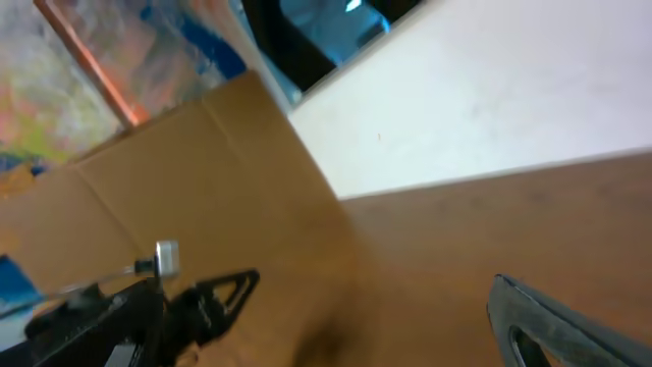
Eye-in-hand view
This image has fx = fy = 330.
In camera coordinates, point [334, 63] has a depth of 0.88 metres.
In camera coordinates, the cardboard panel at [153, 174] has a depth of 0.97 metres.
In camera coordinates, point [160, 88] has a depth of 1.01 metres.
